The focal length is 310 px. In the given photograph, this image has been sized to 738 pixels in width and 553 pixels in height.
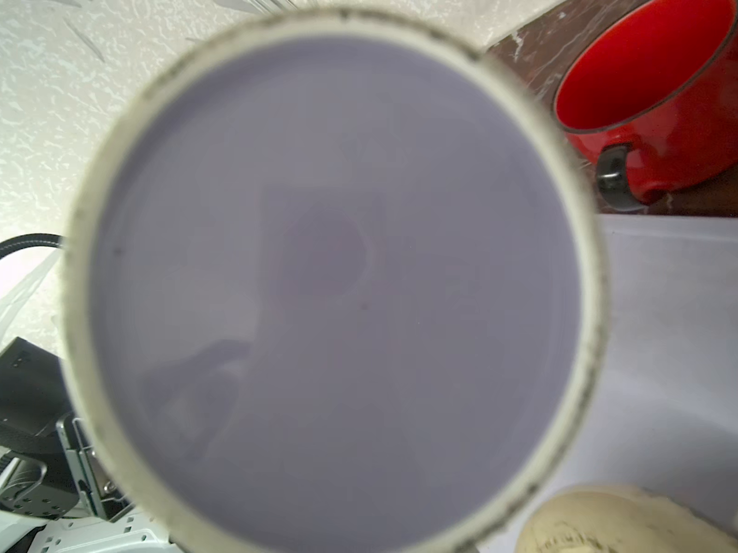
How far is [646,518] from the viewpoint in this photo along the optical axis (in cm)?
14.1

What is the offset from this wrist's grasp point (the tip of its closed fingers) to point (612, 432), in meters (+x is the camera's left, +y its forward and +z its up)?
(-0.167, 0.128, -0.043)

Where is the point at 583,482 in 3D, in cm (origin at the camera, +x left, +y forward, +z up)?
(-13.8, 22.1, -12.6)

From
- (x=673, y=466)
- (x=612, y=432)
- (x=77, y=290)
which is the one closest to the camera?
(x=77, y=290)

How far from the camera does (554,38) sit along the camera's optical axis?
409 mm

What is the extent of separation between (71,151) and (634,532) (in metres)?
0.79

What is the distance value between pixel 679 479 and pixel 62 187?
82.0 cm

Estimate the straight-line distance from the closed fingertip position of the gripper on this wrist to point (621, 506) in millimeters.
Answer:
138

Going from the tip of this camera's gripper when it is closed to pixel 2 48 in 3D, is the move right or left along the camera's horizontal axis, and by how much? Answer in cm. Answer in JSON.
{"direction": "left", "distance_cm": 58.0}

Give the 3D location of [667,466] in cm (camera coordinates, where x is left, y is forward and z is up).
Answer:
(-16.6, 19.8, -10.0)

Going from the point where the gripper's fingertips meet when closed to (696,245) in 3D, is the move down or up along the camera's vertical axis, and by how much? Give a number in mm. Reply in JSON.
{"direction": "up", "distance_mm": 69}

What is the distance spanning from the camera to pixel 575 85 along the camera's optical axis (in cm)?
25.1

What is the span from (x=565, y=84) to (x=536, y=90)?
17.3 centimetres

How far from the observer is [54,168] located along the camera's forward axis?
19.19 inches

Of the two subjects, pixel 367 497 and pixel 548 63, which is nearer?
pixel 367 497

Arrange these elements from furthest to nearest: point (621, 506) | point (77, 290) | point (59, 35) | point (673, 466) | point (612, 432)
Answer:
point (59, 35) → point (612, 432) → point (673, 466) → point (621, 506) → point (77, 290)

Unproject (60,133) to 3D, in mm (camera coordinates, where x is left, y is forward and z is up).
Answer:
(543, 485, 237)

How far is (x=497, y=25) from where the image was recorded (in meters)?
0.52

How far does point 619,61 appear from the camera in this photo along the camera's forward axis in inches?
9.64

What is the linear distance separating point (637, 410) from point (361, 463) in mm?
219

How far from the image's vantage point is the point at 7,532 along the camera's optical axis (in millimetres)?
233

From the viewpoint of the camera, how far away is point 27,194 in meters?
0.47

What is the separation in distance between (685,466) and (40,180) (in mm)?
841

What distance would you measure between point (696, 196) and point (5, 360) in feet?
1.60

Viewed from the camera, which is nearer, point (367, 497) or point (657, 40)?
point (367, 497)

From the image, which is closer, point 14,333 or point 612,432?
point 612,432

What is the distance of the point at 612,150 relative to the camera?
209mm
